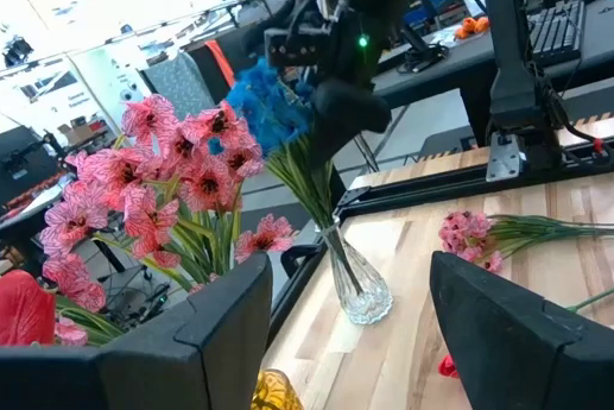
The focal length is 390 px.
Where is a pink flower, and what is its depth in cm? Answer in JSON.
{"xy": [271, 239], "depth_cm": 21.0}
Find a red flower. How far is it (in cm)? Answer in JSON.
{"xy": [12, 319], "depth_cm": 15.6}
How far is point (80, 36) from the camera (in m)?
4.827
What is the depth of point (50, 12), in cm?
466.5
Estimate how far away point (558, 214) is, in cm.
51.7
